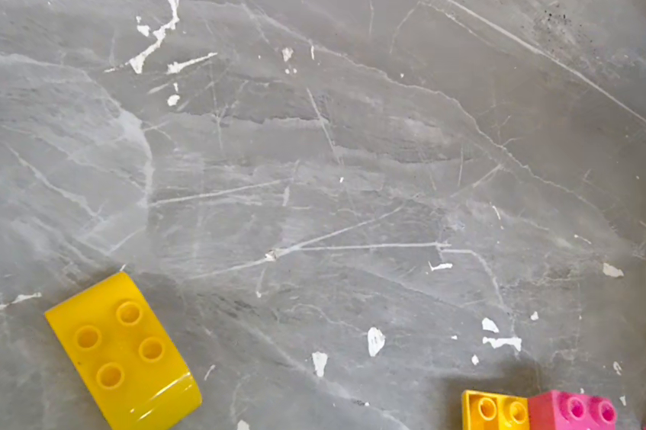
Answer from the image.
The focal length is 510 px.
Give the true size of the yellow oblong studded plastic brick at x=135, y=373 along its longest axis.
~6.0cm
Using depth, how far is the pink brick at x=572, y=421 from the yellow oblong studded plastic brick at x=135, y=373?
~17.8cm
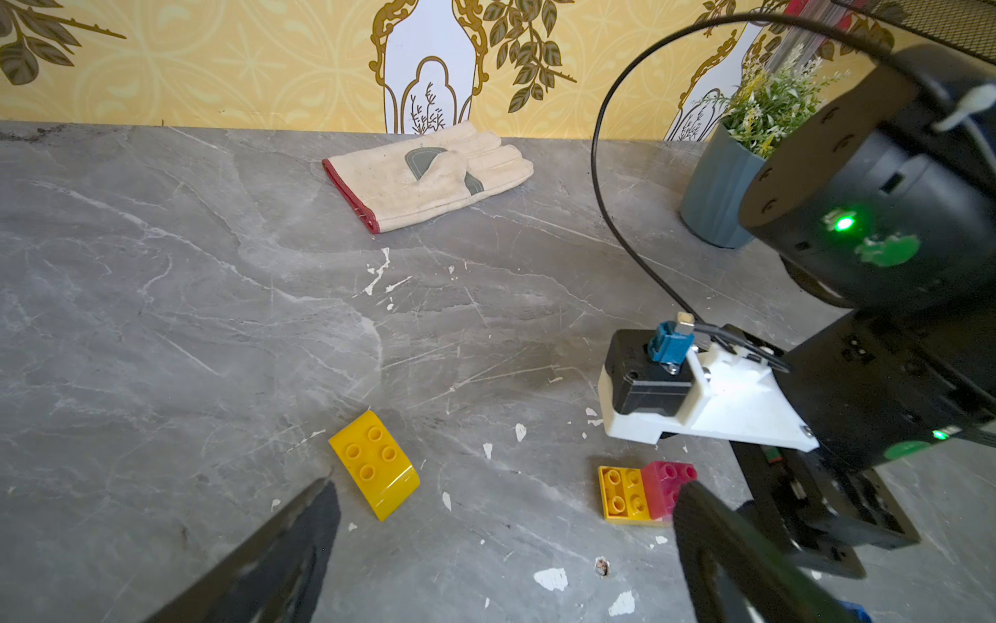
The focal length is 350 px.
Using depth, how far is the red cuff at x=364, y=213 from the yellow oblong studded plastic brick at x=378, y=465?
~24.7cm
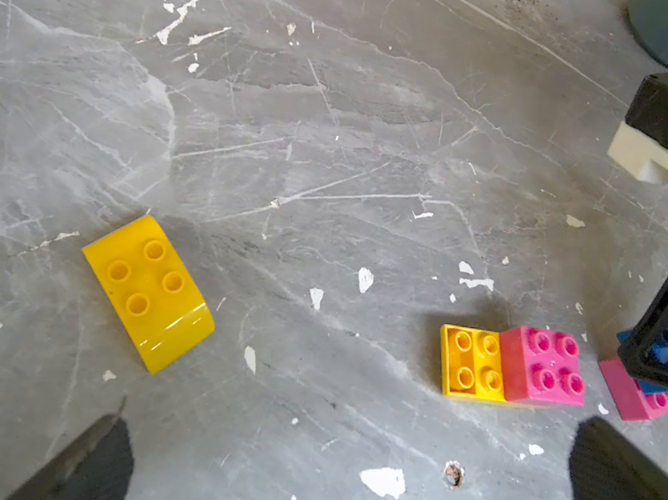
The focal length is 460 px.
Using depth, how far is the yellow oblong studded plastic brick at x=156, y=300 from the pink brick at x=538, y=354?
~17.8cm
